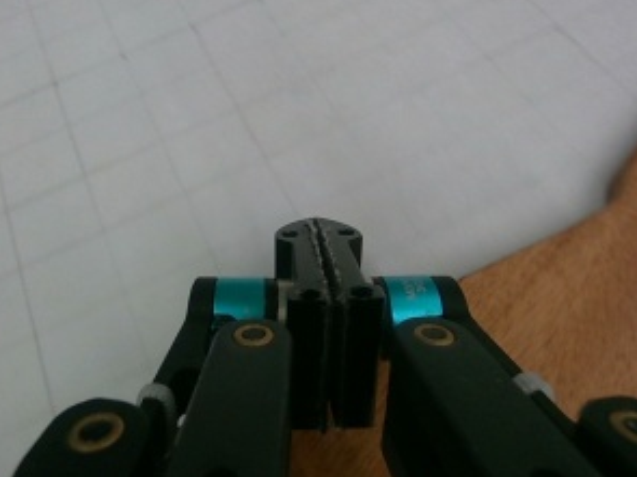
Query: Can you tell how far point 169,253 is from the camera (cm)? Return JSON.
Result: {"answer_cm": 11.8}
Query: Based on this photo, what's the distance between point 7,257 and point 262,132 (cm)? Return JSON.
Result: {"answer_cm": 7.8}
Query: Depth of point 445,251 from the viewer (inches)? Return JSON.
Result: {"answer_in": 4.6}
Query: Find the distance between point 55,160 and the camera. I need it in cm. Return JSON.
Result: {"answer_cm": 13.0}
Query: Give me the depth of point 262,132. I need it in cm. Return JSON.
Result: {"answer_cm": 13.3}
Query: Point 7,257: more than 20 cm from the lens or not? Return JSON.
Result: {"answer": false}
